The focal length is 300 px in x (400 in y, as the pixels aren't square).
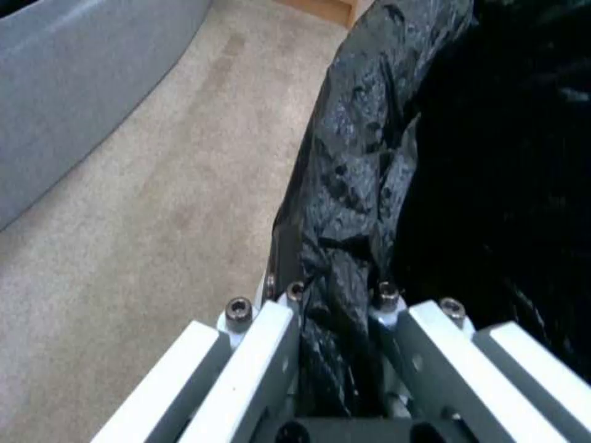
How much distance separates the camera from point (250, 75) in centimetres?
73.6

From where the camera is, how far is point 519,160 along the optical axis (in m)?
0.192

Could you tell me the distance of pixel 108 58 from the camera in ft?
1.686

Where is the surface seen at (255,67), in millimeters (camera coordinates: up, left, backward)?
(286, 103, -757)

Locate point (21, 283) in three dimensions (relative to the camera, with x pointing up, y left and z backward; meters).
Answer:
(-0.068, 0.384, -0.415)

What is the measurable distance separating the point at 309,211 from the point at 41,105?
514 mm

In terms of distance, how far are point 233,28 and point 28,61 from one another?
1.696ft

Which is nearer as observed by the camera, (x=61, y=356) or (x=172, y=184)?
(x=61, y=356)

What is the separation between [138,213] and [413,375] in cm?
51.5

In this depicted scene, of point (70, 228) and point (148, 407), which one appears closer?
point (148, 407)

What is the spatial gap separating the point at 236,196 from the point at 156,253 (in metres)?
0.156

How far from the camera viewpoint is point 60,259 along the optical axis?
1.448 feet

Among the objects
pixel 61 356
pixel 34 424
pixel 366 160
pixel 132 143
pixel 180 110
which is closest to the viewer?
pixel 366 160

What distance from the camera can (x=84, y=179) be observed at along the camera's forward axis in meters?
0.514

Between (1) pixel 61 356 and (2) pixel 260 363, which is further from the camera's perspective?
(1) pixel 61 356

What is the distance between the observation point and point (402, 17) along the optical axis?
129 millimetres

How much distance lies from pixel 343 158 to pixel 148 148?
0.557m

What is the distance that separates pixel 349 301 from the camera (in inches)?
3.71

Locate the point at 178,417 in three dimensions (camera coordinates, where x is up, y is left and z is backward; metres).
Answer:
(-0.033, 0.026, -0.066)

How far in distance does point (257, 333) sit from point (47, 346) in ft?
1.468

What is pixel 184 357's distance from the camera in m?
0.075

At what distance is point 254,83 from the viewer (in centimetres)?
72.6

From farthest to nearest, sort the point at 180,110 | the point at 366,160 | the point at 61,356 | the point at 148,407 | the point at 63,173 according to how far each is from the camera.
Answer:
the point at 180,110 > the point at 63,173 > the point at 61,356 > the point at 366,160 > the point at 148,407
